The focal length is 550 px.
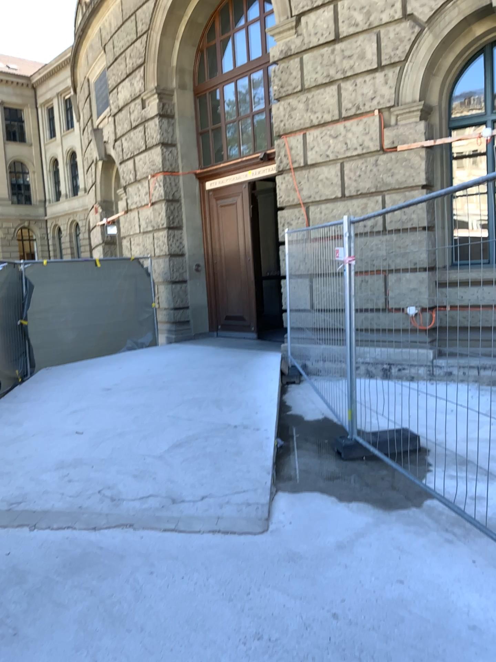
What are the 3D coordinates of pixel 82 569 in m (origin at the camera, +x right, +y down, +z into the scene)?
(-0.88, 1.27, 2.94)

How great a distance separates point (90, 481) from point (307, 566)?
6.35 ft

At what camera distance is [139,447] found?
4.78 meters

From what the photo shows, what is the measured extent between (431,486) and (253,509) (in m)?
1.32

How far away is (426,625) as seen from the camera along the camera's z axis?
2.35m

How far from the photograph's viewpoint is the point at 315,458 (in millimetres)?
4527

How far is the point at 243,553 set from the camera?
3.06 metres

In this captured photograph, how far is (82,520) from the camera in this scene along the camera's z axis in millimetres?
3537

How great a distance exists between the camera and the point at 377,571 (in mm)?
2803

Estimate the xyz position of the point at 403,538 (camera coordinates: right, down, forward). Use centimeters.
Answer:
(88, 119, 316)

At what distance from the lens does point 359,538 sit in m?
3.18

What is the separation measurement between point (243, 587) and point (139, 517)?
1077 mm

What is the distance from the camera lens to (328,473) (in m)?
4.22

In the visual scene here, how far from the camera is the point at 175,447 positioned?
187 inches

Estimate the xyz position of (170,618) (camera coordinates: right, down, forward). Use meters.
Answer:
(-0.35, 1.29, 2.47)
